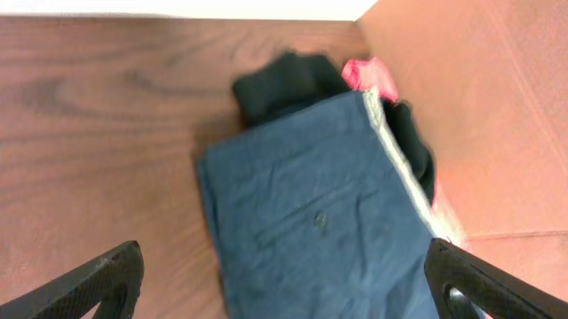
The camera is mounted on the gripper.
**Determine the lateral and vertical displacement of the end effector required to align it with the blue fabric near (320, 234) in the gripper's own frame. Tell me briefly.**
Go 39 millimeters to the right and 122 millimeters down.

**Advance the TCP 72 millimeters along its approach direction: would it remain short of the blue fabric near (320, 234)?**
Yes

